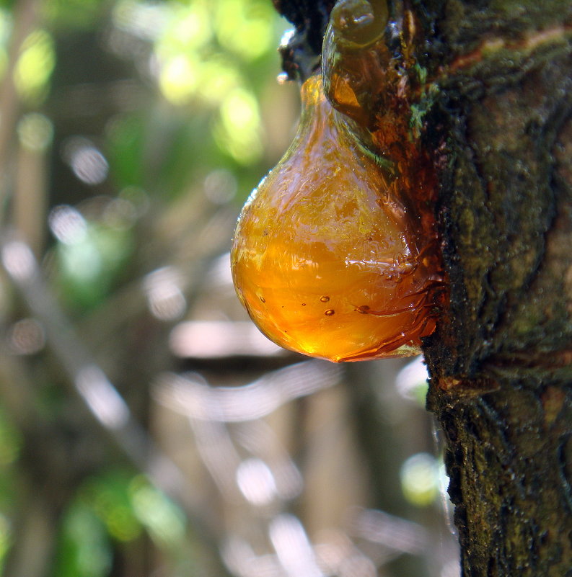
> Grasp planning: width of the small sap bead near (335, 248)? (Unit: mm) Format: JSON
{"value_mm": 20}
> How long is the small sap bead near (335, 248), as best you can tell? (Unit: mm) Format: JSON
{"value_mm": 29}
> What's the range from the camera to the small sap bead near (335, 248)? (Unit: mm) Format: JSON
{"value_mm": 100}
